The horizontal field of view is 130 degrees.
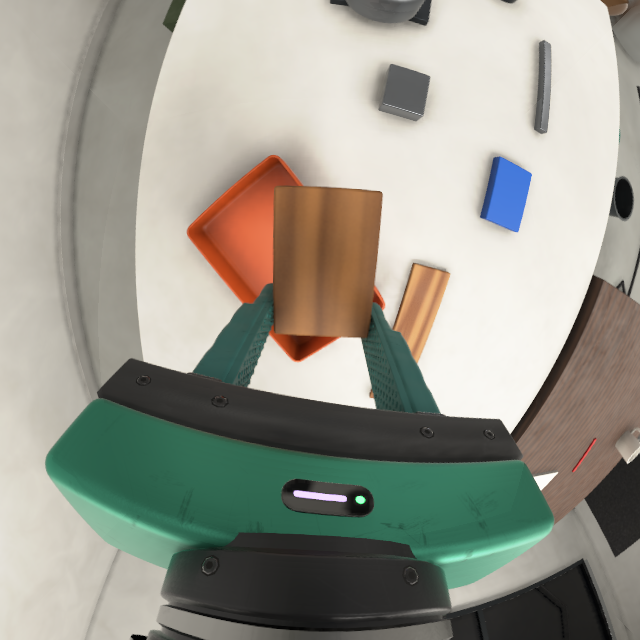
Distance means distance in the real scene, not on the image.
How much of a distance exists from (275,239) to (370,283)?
6.0 cm

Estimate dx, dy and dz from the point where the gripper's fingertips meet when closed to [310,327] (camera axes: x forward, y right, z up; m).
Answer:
(-0.034, -0.007, -0.014)

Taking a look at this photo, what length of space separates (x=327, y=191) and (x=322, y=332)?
0.275 feet

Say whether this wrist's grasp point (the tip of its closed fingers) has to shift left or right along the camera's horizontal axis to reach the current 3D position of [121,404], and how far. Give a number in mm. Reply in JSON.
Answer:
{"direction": "left", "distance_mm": 53}

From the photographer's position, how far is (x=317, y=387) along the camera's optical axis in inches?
17.16

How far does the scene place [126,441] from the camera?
0.158 ft

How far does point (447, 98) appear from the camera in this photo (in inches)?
10.05

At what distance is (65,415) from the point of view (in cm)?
108.7

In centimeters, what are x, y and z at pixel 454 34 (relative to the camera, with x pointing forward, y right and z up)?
(20.8, 18.2, 38.6)

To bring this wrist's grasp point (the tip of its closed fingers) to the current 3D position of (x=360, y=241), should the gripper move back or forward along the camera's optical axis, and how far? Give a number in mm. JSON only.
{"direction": "back", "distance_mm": 56}

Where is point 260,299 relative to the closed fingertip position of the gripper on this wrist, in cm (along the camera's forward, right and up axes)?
(-4.1, -3.7, 0.3)

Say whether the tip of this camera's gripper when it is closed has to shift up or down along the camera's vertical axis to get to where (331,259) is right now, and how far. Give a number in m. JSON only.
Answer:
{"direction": "up", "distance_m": 0.025}

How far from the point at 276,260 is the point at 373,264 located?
0.055 metres

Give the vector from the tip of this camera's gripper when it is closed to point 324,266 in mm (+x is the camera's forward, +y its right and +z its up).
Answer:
(-50, 2, 21)

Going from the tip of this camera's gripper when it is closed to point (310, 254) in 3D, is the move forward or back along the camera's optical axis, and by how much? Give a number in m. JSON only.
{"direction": "back", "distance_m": 0.053}

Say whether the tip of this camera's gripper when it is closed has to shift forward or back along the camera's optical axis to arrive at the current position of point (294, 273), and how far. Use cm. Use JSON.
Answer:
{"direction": "back", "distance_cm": 4.8}

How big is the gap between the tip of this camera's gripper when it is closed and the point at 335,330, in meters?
0.038

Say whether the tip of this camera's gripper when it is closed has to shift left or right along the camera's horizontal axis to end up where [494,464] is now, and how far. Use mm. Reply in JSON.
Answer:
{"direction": "right", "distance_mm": 49}

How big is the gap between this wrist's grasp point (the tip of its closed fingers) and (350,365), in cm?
22.8

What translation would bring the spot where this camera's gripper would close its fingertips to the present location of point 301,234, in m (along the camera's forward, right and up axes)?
(-0.057, -0.011, 0.038)
